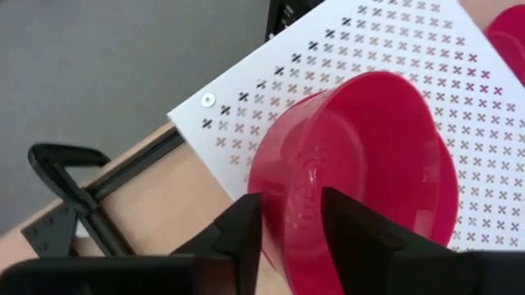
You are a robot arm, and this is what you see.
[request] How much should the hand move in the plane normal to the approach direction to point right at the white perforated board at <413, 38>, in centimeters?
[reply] Right: 9.9 centimeters and up: 6.7 centimeters
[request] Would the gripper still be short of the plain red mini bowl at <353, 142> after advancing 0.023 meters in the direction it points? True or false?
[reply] True
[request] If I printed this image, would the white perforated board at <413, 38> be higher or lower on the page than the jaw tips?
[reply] Higher
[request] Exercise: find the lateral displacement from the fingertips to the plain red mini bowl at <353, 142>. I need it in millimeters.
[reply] Right: 42 millimeters
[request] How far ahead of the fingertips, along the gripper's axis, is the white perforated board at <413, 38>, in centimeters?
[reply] Approx. 11.5 centimeters
